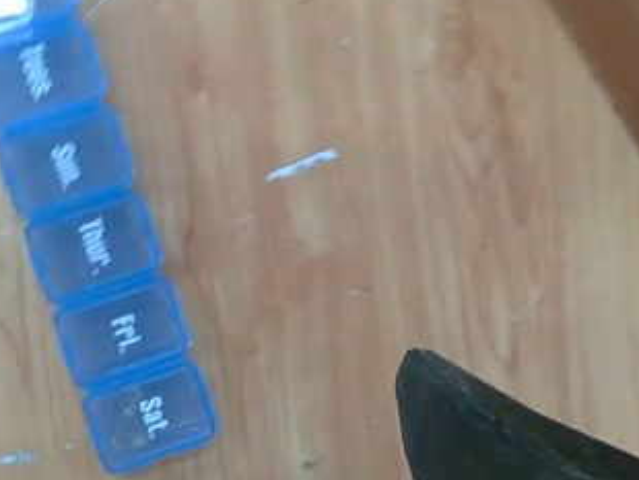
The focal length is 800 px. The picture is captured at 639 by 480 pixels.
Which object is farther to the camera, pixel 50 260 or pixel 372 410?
pixel 372 410

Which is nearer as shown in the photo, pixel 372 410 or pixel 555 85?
pixel 372 410

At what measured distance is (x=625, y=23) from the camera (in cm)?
29.9

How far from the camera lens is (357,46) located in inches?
11.75

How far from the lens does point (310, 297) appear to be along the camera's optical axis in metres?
0.290

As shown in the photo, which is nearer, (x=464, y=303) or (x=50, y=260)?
(x=50, y=260)

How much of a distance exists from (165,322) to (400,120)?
117 mm

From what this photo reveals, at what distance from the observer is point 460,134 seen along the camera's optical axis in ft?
1.019

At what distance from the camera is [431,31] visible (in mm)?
308

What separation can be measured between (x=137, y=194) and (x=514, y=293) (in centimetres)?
15.0

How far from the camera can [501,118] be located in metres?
0.316

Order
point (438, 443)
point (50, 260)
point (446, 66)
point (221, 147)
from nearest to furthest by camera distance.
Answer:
point (438, 443) < point (50, 260) < point (221, 147) < point (446, 66)

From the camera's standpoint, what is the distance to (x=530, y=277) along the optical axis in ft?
1.044

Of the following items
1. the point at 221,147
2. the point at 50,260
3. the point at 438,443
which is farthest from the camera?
the point at 221,147

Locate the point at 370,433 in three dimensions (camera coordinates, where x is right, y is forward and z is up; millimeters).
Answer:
(18, 296, -71)

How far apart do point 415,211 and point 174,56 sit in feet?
0.341

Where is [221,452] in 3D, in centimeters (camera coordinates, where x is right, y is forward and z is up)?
(-3.5, 27.9, -7.5)

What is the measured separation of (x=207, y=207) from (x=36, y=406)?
90 mm

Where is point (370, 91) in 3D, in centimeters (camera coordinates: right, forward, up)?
(1.7, 29.9, 5.4)

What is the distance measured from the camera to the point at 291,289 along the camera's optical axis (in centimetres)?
28.8

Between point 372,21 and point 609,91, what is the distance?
97mm

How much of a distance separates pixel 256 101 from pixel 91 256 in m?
0.084

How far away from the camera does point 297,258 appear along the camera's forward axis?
0.949ft
